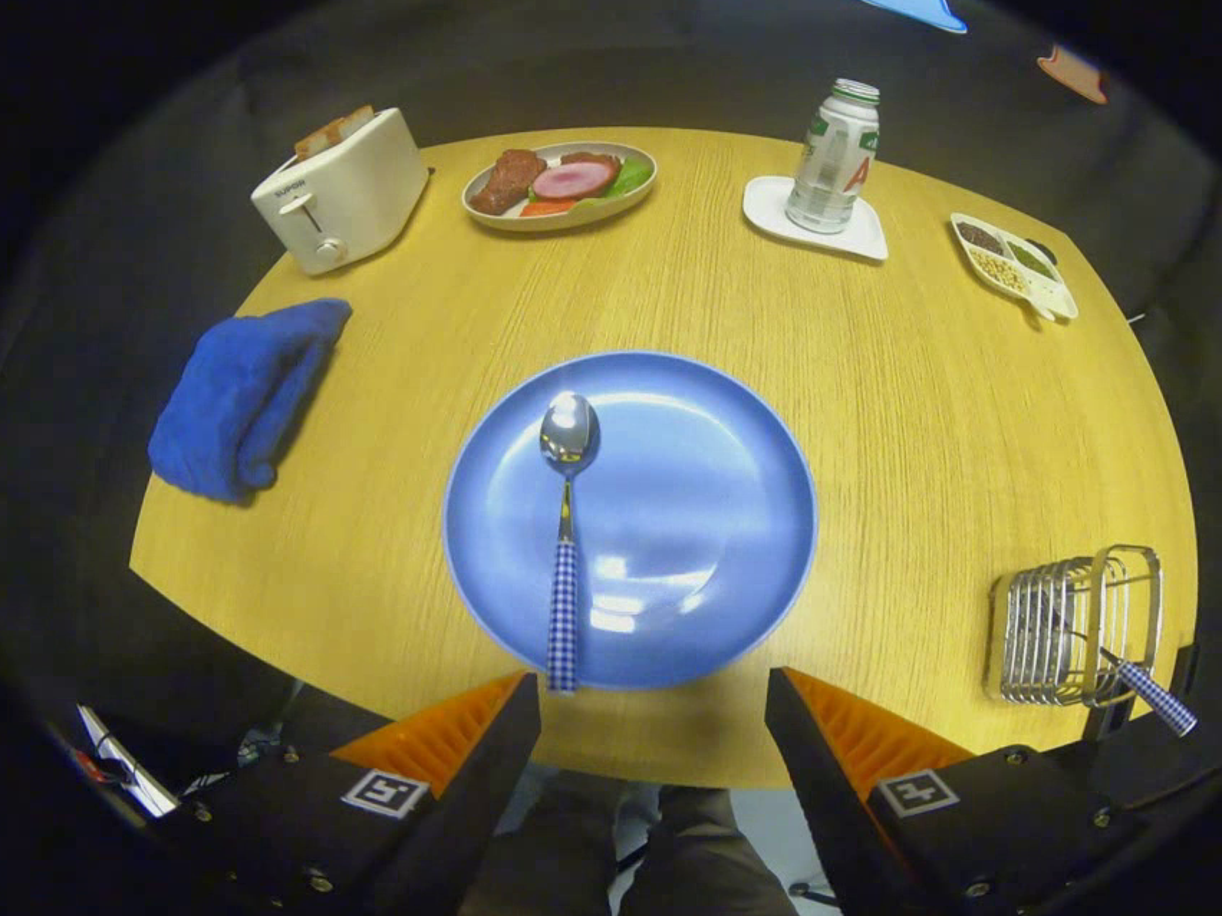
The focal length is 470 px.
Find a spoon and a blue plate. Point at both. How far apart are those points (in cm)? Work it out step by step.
Spoon: at (566, 524), depth ≈ 24.4 cm
Blue plate: at (723, 524), depth ≈ 26.0 cm
Gap across the image ≈ 8.4 cm
Depth gap = 26.0 - 24.4 = 1.6 cm
Total distance = sqrt(gap across the image^2 + depth gap^2) = sqrt(8.4^2 + 1.6^2) = 8.6 cm
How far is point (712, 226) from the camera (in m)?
0.37
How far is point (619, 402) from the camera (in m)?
0.28
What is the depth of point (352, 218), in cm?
29.2
